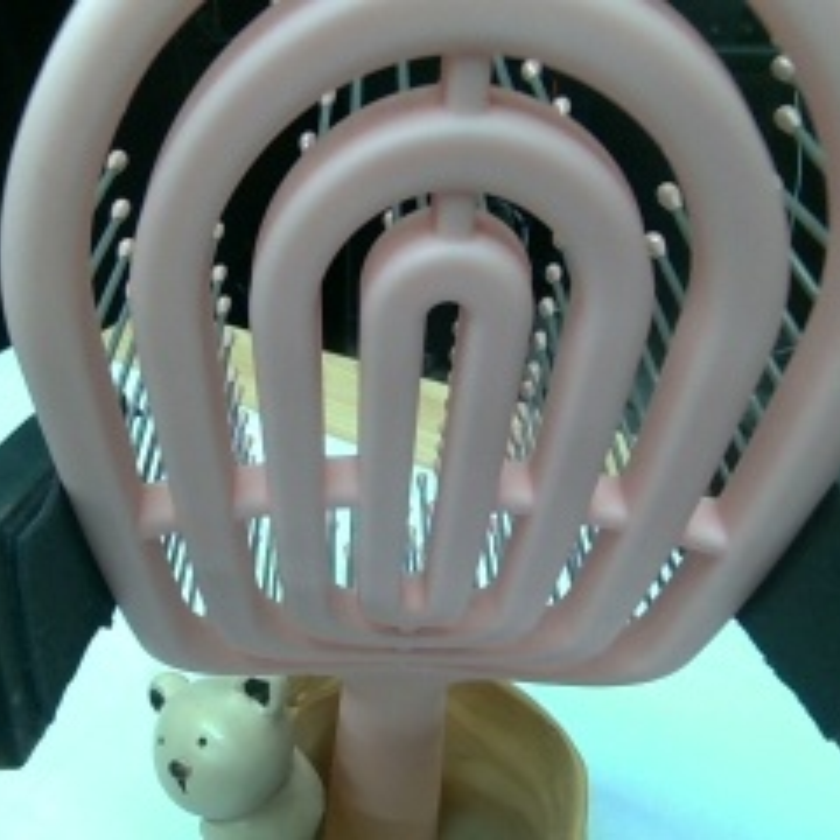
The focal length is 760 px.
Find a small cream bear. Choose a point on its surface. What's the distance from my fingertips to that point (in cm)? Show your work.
Where the fingertips would meet: at (408, 478), depth ≈ 11.2 cm
Small cream bear: at (232, 771), depth ≈ 13.4 cm
Forward = object depth - fingertip depth = 13.4 - 11.2 = 2.2 cm
Right of the fingertips ≈ -2.9 cm
Down from the fingertips ≈ 5.4 cm
Total distance = √(forward² + right² + down²) = √(2.2² + (-2.9)² + 5.4²) = 6.5 cm
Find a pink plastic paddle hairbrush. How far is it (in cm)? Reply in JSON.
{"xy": [554, 551], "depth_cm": 8.0}
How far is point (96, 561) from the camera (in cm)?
8.7
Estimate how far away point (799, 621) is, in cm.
8.0
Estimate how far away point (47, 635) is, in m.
0.075
